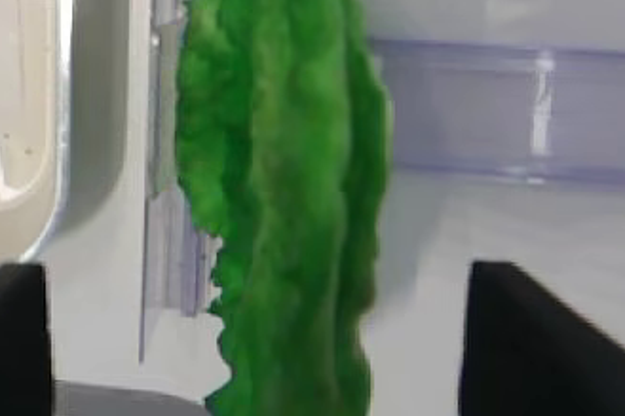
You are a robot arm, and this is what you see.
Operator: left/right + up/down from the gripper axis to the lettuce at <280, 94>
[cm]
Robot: right: 0.4; up: 2.2
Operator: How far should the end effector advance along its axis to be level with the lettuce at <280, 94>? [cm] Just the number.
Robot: 2.7
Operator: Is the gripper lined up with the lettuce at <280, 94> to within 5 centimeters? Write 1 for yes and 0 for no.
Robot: 1
